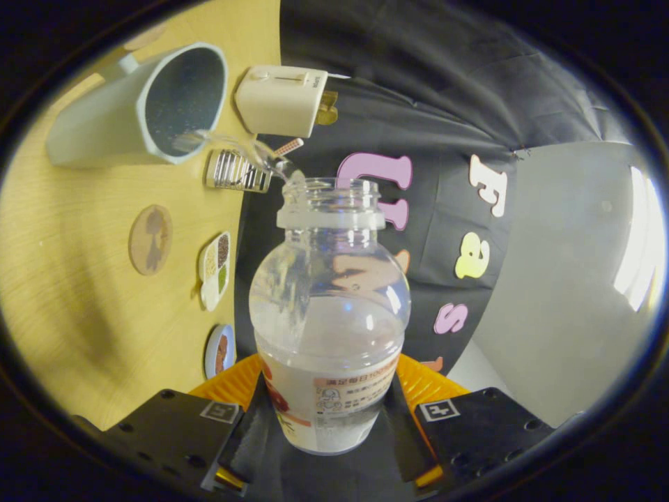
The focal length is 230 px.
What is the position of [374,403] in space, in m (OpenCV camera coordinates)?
(0.019, 0.082, 0.084)

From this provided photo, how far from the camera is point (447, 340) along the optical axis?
1.08 meters

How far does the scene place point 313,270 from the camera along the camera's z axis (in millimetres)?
80

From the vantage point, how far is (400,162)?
799 mm

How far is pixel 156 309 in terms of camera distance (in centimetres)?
18.4

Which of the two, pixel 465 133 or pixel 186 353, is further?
pixel 465 133

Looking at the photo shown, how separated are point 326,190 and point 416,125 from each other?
0.97 m

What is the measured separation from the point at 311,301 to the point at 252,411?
0.199 feet

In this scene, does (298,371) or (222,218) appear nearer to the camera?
(298,371)

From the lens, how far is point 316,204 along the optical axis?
8.1 centimetres

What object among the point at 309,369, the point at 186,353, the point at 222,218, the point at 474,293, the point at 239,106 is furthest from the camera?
the point at 474,293

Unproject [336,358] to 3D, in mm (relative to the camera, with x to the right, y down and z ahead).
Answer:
(1, 43, 71)

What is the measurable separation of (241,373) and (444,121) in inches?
46.31

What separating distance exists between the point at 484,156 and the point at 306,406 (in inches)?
51.25

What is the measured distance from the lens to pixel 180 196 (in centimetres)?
23.5

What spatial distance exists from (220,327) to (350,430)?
42.6 cm

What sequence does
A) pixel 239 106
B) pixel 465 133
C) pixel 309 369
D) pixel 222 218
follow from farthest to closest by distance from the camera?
pixel 465 133
pixel 222 218
pixel 239 106
pixel 309 369

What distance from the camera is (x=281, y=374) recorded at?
0.250 feet

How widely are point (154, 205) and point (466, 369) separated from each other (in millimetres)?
2015

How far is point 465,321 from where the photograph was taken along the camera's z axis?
1091mm

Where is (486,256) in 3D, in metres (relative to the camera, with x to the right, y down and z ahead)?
(0.805, 0.023, 1.020)

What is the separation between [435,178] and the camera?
0.85m

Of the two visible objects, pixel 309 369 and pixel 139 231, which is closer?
pixel 309 369
